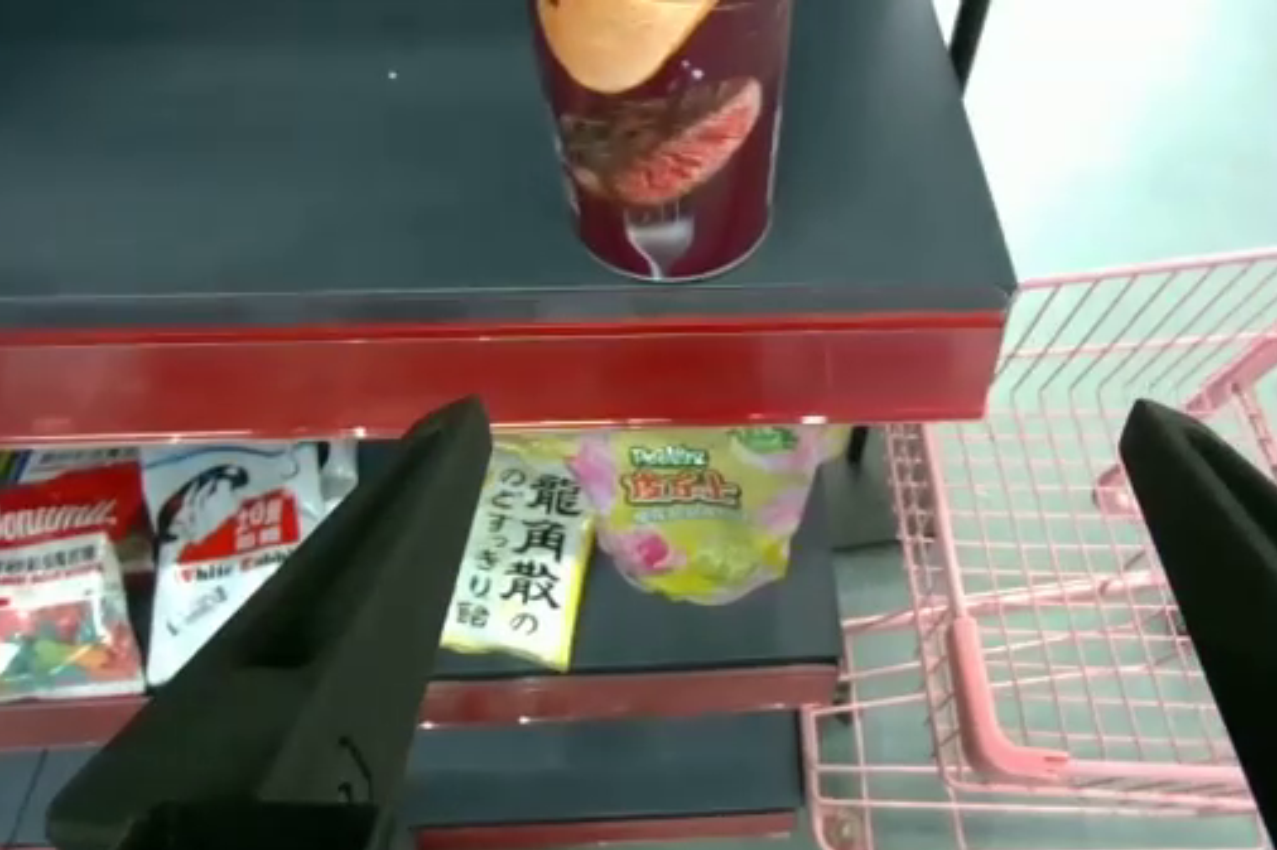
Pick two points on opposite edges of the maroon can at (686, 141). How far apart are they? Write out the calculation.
Real size ≈ 5.9 cm
Edges: (559, 141), (776, 141)
Apparent size = 776 − 559 = 217 px
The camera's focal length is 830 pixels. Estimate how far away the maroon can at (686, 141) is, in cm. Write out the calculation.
Depth = focal length × real size ÷ apparent size = 830 × 5.9 ÷ 217 = 22.6 cm
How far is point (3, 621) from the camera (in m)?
0.603
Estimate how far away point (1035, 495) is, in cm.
126.9
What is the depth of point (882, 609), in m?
1.193
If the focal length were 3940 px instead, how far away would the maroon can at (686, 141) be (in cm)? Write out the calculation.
Depth = focal length × real size ÷ apparent size = 3940 × 5.9 ÷ 217 = 107.1 cm
